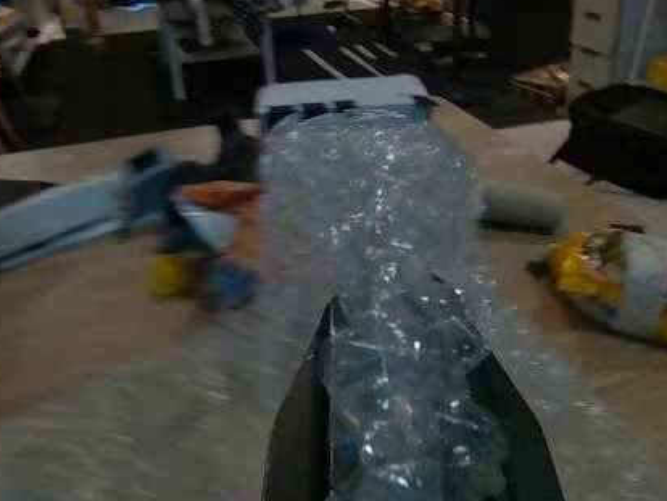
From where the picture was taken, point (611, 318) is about 16 in away.
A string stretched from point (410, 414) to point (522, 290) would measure 15 in.
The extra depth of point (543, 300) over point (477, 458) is 14 in.
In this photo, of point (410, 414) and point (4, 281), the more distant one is point (4, 281).
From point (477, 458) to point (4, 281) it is 19 in.
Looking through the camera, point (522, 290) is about 17 in away.
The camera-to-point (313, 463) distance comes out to 3 in.
